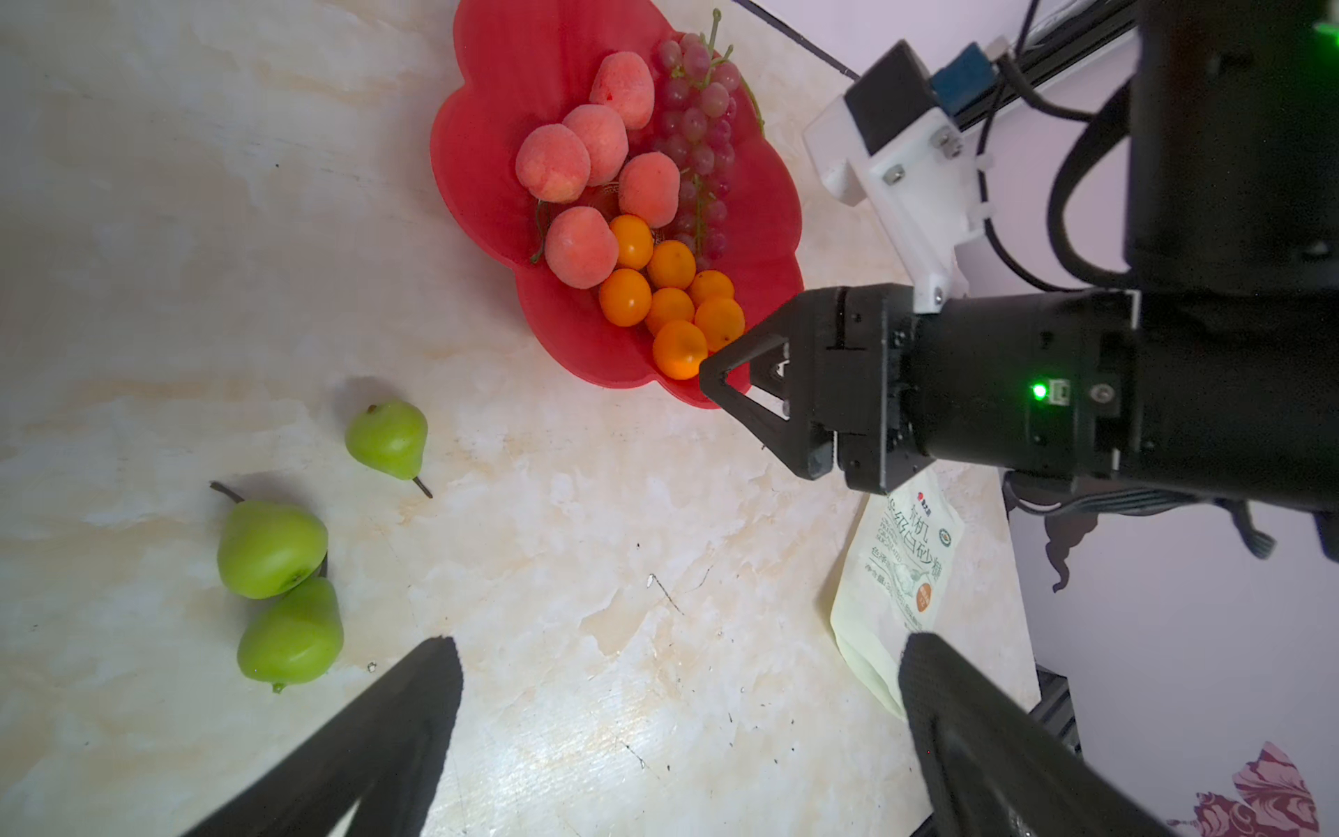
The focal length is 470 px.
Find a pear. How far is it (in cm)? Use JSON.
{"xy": [290, 646], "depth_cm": 16.8}
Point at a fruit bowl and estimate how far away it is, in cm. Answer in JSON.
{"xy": [532, 47], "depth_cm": 26.5}
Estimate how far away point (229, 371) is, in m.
0.19
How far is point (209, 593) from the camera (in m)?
0.18
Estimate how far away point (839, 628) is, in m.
0.35
